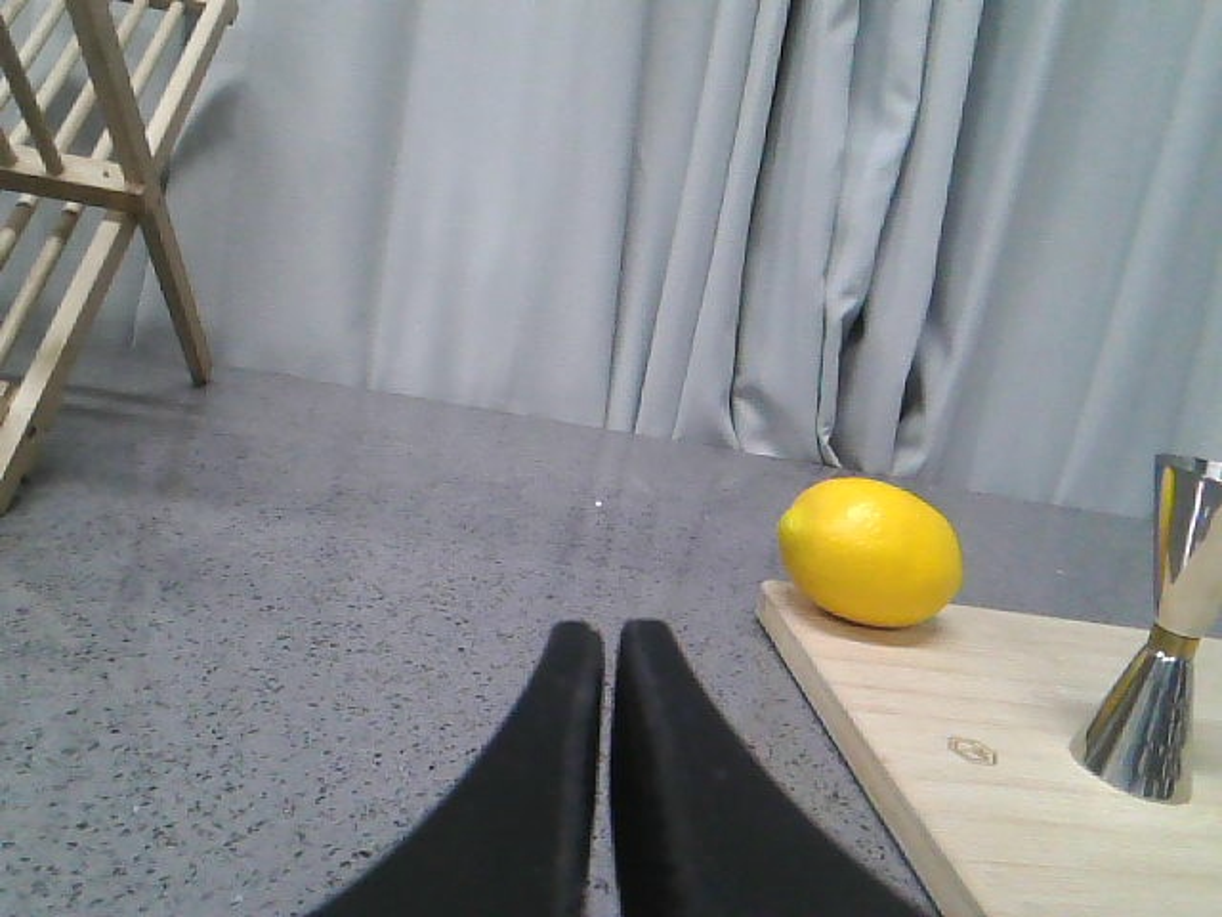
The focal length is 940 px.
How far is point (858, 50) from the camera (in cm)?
72.5
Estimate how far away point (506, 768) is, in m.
0.078
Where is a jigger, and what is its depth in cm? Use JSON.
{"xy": [1159, 660], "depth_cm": 33.6}
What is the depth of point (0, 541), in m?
0.393
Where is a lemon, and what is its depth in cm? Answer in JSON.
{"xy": [871, 553], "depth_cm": 39.7}
